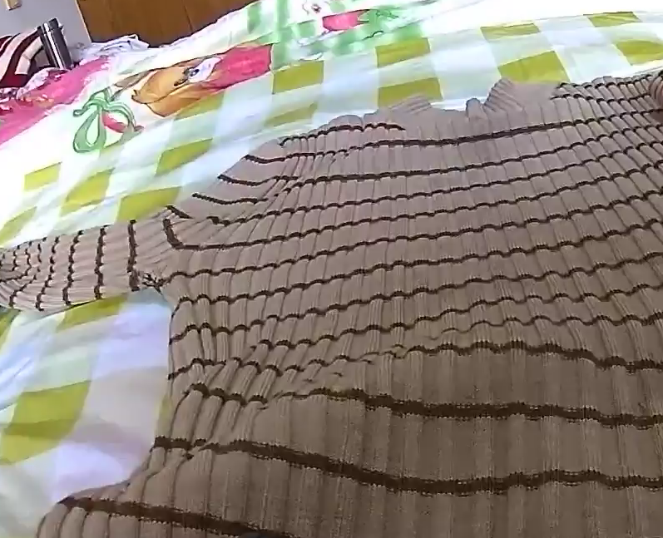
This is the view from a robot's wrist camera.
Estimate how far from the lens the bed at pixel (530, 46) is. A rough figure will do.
Around 55 cm
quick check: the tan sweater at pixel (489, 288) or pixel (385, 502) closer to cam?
Pixel (385, 502)
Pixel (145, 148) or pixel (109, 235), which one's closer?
Pixel (109, 235)
